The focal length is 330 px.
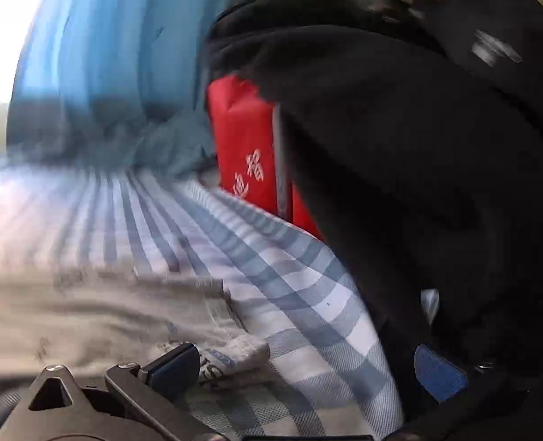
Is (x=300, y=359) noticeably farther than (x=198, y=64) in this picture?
No

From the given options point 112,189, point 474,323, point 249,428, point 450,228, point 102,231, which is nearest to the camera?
point 249,428

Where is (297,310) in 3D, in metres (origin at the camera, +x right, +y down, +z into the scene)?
(0.019, 0.069, 0.249)

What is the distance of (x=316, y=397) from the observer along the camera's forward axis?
0.159 meters

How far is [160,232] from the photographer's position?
41.9cm

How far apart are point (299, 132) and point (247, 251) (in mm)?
140

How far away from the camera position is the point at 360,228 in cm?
25.0

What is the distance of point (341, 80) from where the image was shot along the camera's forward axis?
0.259 metres

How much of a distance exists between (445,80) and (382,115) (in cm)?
6.3

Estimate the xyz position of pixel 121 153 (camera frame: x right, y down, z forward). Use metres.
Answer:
(-0.546, -0.253, 1.110)

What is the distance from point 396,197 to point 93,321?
0.218m

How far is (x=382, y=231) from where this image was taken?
239 millimetres

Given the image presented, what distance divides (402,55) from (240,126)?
0.298 meters

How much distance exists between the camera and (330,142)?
256 millimetres

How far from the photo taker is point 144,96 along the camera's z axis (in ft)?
4.409

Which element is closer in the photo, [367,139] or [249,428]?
[249,428]

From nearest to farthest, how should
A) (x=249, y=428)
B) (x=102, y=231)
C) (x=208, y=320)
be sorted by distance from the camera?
1. (x=249, y=428)
2. (x=208, y=320)
3. (x=102, y=231)

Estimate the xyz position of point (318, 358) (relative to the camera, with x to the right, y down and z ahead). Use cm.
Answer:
(2.8, 8.6, 19.4)

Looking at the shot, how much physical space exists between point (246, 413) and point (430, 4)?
0.470 meters

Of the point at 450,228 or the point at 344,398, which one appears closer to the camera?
the point at 344,398

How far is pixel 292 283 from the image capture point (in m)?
0.292

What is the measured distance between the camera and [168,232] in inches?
16.71

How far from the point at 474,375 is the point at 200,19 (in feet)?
5.220
